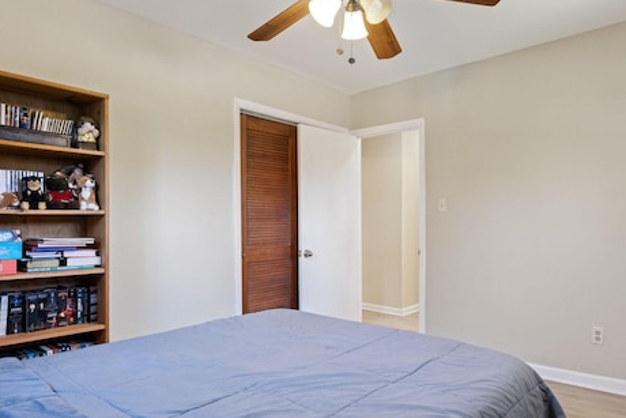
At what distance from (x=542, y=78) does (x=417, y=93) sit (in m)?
1.10

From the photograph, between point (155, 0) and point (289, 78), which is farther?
point (289, 78)

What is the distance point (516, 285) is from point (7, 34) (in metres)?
3.62

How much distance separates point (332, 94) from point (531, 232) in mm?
2300

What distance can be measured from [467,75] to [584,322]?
2141mm

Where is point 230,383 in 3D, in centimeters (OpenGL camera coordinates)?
(-25, -55, -135)

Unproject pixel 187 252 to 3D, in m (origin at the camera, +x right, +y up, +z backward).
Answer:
(-0.88, -0.31, -3.07)

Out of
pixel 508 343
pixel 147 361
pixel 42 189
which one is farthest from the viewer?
pixel 508 343

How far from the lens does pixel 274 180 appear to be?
3801mm

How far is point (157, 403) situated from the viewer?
1.21 meters

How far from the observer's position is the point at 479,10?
8.36 feet

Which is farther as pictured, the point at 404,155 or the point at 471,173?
the point at 404,155

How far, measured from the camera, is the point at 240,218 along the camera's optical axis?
339 centimetres

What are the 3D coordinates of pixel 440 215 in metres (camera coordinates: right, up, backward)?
(1.14, -0.06, -3.62)

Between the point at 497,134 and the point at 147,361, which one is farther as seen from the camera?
the point at 497,134

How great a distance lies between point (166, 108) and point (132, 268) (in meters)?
1.10

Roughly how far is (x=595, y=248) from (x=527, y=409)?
77.4 inches

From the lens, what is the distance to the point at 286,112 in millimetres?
3754

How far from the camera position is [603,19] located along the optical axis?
8.58 ft

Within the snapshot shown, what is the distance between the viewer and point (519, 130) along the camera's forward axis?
3153 mm

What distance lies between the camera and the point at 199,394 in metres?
1.27

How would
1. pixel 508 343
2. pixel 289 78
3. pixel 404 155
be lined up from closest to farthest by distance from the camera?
pixel 508 343, pixel 289 78, pixel 404 155

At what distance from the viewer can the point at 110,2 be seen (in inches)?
106
